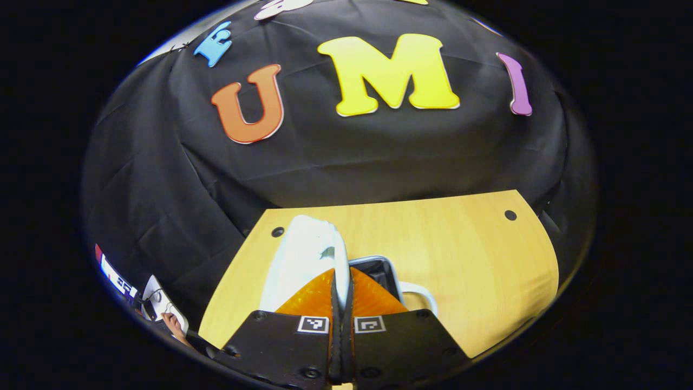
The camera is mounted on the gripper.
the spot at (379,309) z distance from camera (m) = 0.077
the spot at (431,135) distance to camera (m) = 0.416
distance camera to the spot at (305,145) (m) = 0.500
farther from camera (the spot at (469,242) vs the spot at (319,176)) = spot at (319,176)
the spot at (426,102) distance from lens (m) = 0.355
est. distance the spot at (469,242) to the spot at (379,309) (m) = 0.446
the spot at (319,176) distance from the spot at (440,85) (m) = 0.497
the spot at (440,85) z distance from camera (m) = 0.311
